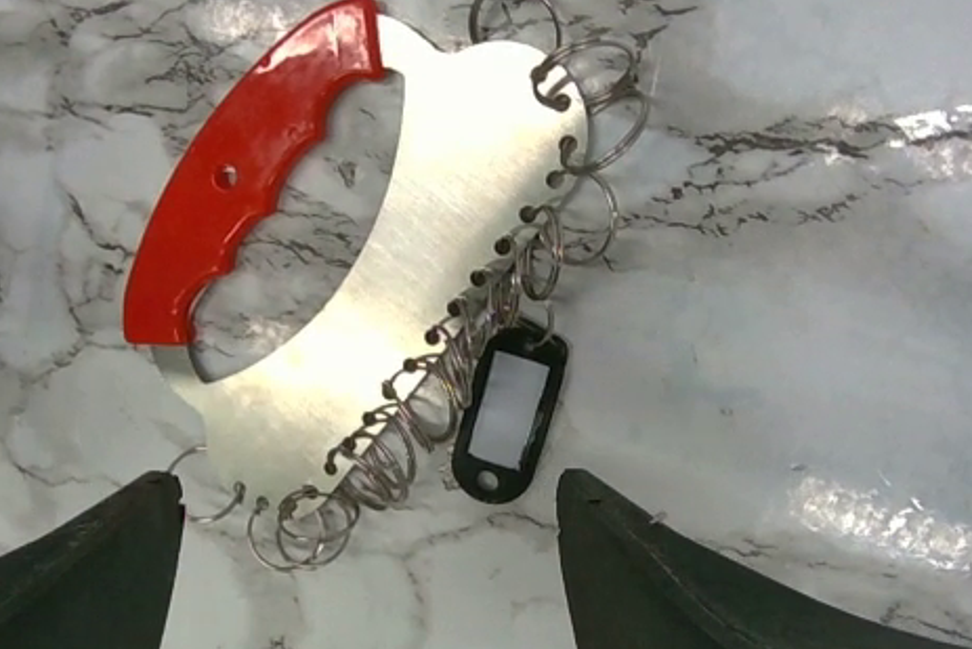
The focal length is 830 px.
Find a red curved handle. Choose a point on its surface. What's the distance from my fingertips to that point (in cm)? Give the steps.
Where the fingertips would meet: at (364, 489), depth ≈ 14.9 cm
Red curved handle: at (269, 122), depth ≈ 21.5 cm
Forward = object depth − fingertip depth = 21.5 − 14.9 = 6.6 cm
Right of the fingertips ≈ -2.8 cm
Down from the fingertips ≈ -8.7 cm
Total distance = √(forward² + right² + down²) = √(6.6² + (-2.8)² + (-8.7)²) = 11.3 cm
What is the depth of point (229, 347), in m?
0.24
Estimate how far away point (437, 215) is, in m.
0.21
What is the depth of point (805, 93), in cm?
17.5
